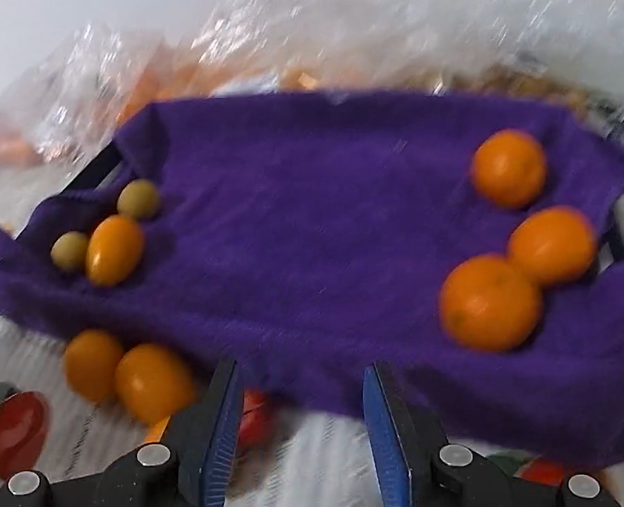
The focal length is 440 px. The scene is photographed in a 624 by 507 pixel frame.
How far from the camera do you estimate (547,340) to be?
16.1 centimetres

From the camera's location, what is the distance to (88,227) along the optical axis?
26.5 centimetres

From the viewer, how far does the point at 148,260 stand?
0.784 ft

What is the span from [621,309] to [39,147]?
18.10 inches

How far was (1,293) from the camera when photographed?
8.01 inches

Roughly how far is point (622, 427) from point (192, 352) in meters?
0.168

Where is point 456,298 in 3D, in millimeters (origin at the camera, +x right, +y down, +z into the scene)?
(57, 17, 164)

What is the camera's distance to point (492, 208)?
0.227m

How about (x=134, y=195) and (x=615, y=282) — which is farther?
(x=134, y=195)

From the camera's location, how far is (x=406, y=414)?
0.290ft

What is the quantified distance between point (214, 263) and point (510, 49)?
0.755ft

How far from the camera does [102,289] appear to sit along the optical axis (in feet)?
0.745

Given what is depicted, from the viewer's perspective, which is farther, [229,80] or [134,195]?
[229,80]

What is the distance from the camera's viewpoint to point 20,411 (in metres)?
0.179

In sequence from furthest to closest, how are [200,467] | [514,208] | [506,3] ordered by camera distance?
[506,3] → [514,208] → [200,467]

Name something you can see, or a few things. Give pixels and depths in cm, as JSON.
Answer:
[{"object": "purple towel", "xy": [329, 234], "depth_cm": 23.4}]

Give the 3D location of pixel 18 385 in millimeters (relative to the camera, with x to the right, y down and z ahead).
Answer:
(-160, 72, 191)

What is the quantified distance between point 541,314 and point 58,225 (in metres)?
0.277
